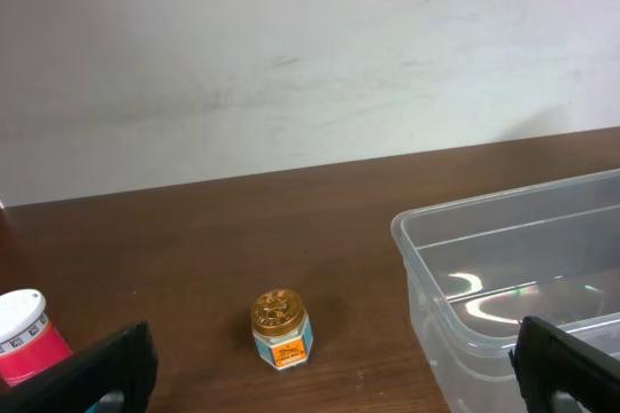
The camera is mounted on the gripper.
The side offset from the fingertips to the container at (558, 251) works out to 19 cm right.
Ignoring sideways offset, the container at (558, 251) is ahead of the fingertips along the approach axis by 20 cm.
